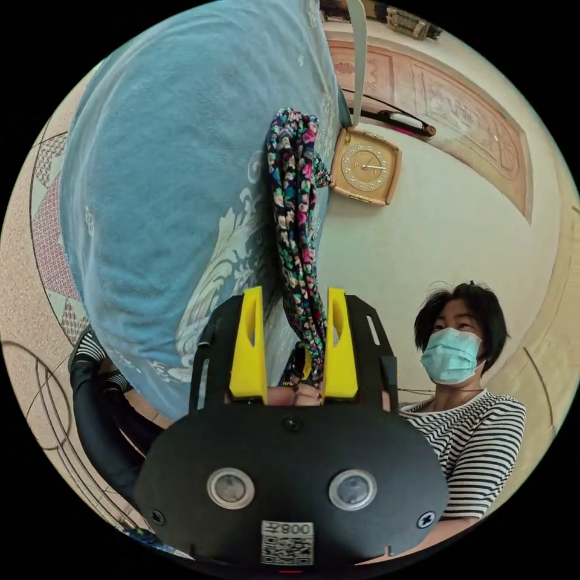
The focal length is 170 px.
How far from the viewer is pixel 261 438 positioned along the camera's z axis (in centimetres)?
4.2

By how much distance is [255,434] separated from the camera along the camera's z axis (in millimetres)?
43

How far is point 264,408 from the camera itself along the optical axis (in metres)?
0.05

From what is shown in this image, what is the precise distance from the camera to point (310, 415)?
0.159ft

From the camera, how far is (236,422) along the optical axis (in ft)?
0.15

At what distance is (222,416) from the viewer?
0.05m
